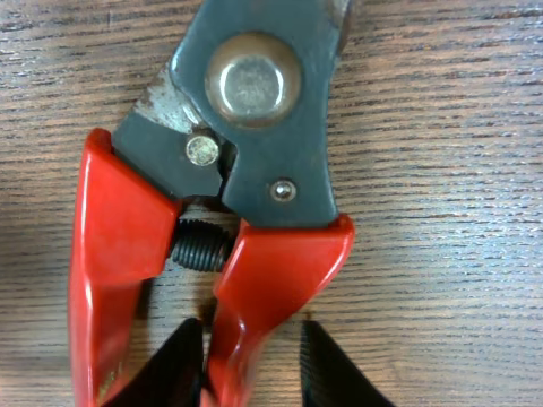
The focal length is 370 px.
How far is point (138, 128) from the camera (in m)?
0.062
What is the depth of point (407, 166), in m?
0.075
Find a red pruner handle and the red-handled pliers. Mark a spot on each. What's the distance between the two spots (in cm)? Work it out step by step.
Red pruner handle: pixel (126, 215), depth ≈ 6.8 cm
Red-handled pliers: pixel (218, 137), depth ≈ 6.2 cm
Gap across the image ≈ 2.2 cm
Depth gap = 6.8 - 6.2 = 0.6 cm
Straight-line distance = √(gap across the image² + depth gap²) = √(2.2² + 0.6²) = 2.3 cm
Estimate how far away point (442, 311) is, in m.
0.094
